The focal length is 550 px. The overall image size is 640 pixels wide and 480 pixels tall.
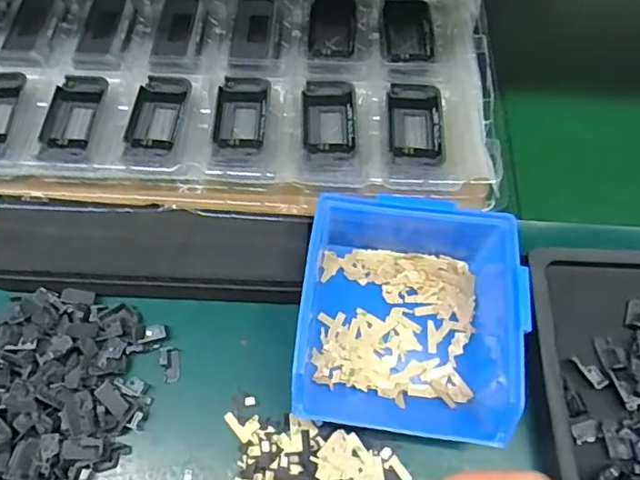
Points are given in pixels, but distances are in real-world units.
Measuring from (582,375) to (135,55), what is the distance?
37.9cm

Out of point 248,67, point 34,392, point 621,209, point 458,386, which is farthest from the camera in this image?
point 621,209

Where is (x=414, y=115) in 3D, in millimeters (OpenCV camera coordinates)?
(66, -87, 394)

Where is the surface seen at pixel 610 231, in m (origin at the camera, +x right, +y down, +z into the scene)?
(0.209, -0.006, 0.412)

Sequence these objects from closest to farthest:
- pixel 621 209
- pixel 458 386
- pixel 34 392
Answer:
pixel 34 392 < pixel 458 386 < pixel 621 209

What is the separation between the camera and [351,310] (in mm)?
377

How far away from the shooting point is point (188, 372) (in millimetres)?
359

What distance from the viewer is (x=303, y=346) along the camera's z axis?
12.03 inches

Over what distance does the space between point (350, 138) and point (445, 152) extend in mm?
63

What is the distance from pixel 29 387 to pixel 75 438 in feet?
0.139

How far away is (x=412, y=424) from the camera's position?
1.098ft

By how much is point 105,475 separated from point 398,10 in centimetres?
39.2

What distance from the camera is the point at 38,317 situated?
0.351 meters

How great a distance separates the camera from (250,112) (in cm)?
39.0

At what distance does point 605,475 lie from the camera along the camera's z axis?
1.064 ft

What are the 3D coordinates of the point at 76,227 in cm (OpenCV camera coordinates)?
(-16.5, -0.8, 36.6)

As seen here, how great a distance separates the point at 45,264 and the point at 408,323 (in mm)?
243

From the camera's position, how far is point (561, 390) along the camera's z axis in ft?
1.123

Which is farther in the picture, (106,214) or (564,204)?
(564,204)

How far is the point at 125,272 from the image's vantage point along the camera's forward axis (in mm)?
357

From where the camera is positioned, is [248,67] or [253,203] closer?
[253,203]

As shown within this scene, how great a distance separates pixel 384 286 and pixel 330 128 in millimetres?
116

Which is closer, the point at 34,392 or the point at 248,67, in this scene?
the point at 34,392
